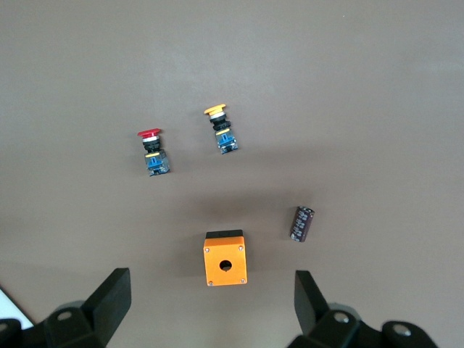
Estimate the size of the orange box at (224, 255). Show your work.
Physical size ≈ 9.5 cm
Edge pixels: (223, 231), (226, 284)
Apparent size = √((226 − 223)² + (284 − 231)²) = 53 px
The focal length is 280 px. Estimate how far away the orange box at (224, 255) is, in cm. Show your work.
Depth = focal length × physical size / apparent size = 280 × 9.5 / 53 = 50.2 cm
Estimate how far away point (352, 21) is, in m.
0.46
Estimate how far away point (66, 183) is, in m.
0.52
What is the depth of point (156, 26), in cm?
45.9
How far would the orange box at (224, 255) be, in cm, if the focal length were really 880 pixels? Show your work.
Depth = focal length × physical size / apparent size = 880 × 9.5 / 53 = 157.7 cm
